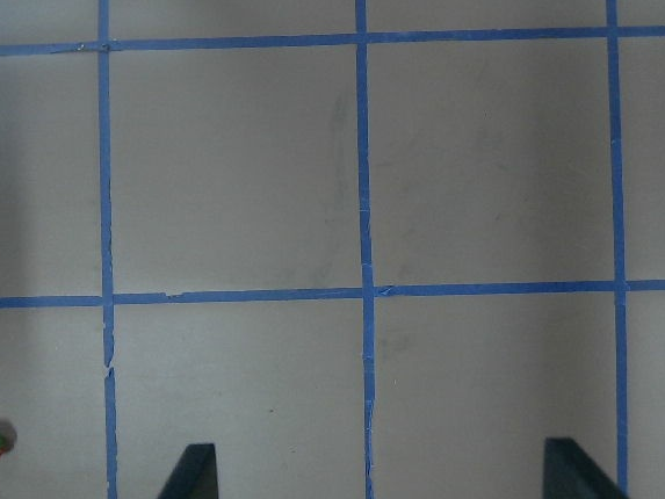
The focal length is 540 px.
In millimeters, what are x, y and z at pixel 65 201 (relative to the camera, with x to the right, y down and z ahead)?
(-250, -45, 507)

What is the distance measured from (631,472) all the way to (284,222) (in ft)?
1.33

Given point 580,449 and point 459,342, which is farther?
point 459,342

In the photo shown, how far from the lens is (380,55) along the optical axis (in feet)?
1.66

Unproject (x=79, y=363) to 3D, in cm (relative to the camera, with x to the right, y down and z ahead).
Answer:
(-23.8, 10.8, 50.5)

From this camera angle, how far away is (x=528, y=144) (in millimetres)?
505

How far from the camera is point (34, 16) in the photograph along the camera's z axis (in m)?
0.51

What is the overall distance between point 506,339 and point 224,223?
0.29 metres

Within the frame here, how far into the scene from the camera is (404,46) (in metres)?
0.51

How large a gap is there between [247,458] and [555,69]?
0.47 metres

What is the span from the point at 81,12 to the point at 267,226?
10.48 inches

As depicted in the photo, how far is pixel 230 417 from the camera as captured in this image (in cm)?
50.4

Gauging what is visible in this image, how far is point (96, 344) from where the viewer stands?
0.51 metres

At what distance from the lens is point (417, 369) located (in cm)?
50.4

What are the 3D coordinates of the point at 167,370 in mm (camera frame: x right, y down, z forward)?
(-155, 114, 505)

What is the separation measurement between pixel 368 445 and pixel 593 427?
21.3cm

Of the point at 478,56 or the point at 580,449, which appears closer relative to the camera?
the point at 580,449

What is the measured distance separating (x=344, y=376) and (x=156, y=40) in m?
0.36

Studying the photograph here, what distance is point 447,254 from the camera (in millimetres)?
505

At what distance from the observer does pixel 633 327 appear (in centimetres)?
50.3
